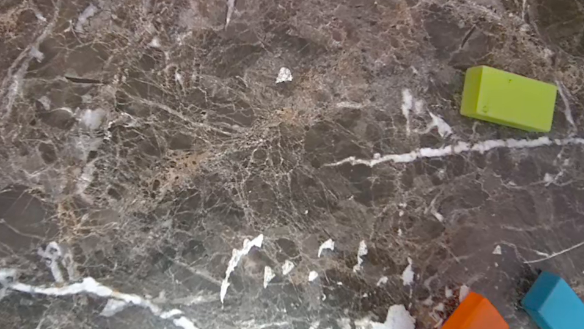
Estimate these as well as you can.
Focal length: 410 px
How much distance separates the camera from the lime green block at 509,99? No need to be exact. 27cm
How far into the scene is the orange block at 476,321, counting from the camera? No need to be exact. 26cm
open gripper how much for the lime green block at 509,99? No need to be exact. 3cm
